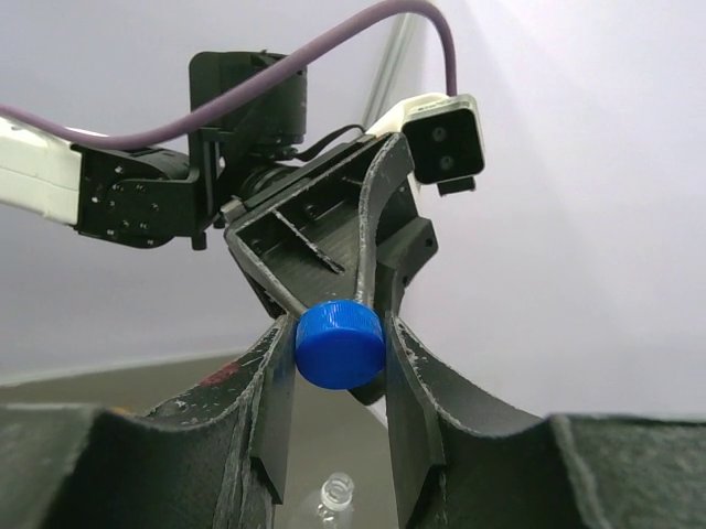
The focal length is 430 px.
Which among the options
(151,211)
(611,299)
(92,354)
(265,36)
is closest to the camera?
(151,211)

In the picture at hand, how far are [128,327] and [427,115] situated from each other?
78.5cm

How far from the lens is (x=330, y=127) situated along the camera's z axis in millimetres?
910

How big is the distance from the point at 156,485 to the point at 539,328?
74.2cm

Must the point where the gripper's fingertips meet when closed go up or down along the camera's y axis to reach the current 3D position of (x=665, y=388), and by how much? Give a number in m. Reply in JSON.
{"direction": "down", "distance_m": 0.144}

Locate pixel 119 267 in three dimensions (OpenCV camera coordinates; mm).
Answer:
(-416, -2, 766)

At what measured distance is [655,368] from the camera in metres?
0.592

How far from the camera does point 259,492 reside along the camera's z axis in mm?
83

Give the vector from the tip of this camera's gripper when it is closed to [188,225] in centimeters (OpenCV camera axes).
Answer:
(-10.2, -4.8, 12.7)

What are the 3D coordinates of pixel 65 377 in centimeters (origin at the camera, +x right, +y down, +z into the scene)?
(-48.5, 18.5, 72.2)

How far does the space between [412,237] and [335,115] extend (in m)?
0.732

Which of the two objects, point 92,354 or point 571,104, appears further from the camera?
point 92,354

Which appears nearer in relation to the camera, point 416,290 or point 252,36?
point 252,36

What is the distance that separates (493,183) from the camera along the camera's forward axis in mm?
759

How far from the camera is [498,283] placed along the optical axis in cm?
75.9

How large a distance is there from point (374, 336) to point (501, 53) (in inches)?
30.48

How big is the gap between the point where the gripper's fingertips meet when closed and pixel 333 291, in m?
0.034

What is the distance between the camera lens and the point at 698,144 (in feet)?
1.807

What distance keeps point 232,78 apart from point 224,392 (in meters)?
0.221

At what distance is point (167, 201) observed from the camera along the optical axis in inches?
10.61

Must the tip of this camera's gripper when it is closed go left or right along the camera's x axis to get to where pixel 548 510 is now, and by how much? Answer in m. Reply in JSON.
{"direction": "right", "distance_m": 0.021}

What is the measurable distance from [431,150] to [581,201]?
1.679 ft

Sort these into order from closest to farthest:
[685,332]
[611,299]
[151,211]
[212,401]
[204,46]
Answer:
[212,401], [151,211], [685,332], [611,299], [204,46]

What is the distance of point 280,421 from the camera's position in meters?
0.108

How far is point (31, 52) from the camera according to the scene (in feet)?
1.845

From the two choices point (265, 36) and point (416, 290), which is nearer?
point (265, 36)

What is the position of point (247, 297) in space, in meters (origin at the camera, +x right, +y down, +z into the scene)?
(-0.238, 0.065, 0.979)
